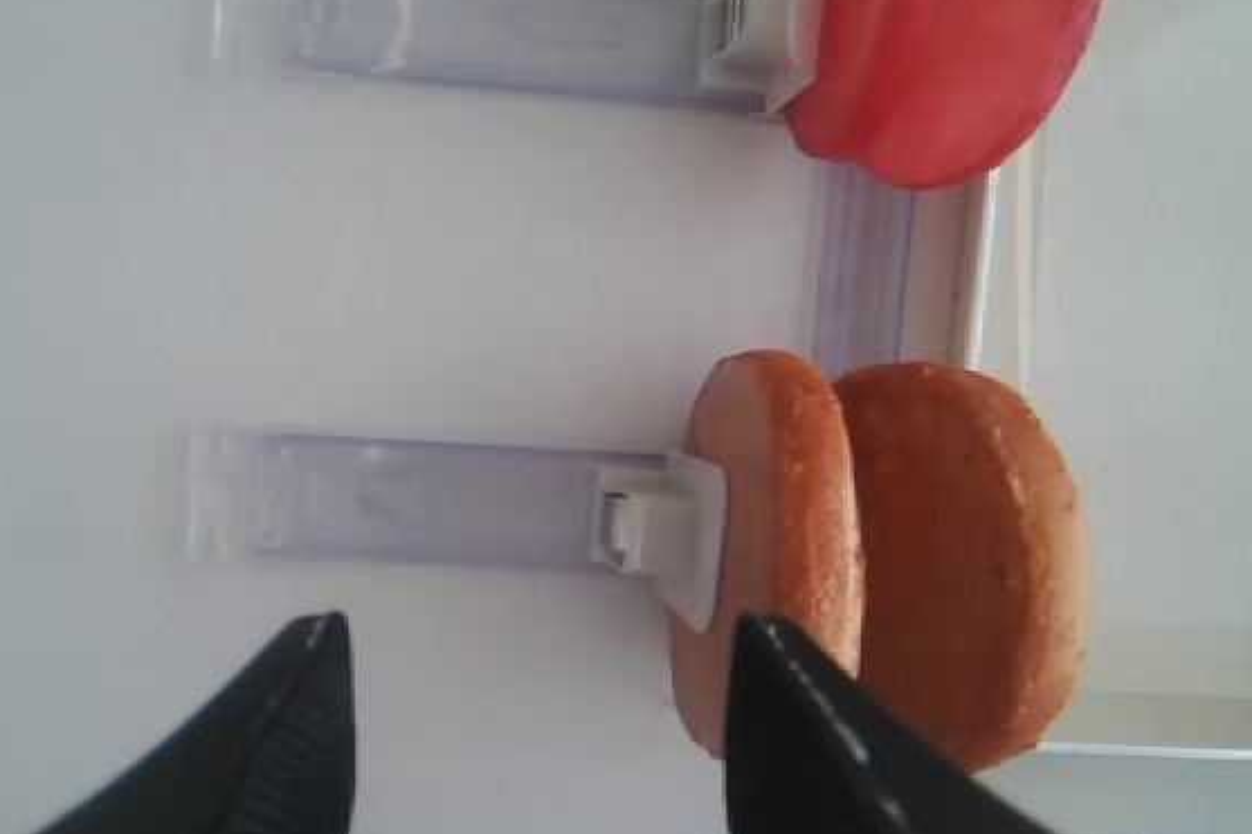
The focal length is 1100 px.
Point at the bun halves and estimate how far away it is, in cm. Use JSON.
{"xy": [915, 569], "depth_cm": 24.1}
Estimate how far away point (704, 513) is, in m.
0.252
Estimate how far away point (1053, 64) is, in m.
0.230
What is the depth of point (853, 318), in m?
0.307
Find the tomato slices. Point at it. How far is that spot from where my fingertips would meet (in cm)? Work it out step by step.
Where the fingertips would meet: at (544, 657), depth ≈ 12.1 cm
Tomato slices: at (949, 28), depth ≈ 23.4 cm
Forward = object depth − fingertip depth = 23.4 − 12.1 = 11.3 cm
Right of the fingertips ≈ 8.6 cm
Down from the fingertips ≈ -10.7 cm
Total distance = √(forward² + right² + down²) = √(11.3² + 8.6² + (-10.7)²) = 17.8 cm
